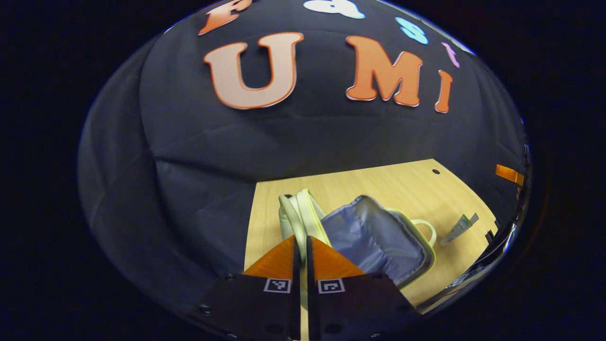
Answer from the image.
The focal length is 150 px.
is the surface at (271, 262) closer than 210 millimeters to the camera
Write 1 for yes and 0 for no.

1

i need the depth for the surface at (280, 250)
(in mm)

103 millimeters

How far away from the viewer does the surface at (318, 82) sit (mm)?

214 millimeters

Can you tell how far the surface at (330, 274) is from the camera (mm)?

70 millimeters

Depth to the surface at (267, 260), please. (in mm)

87 millimeters

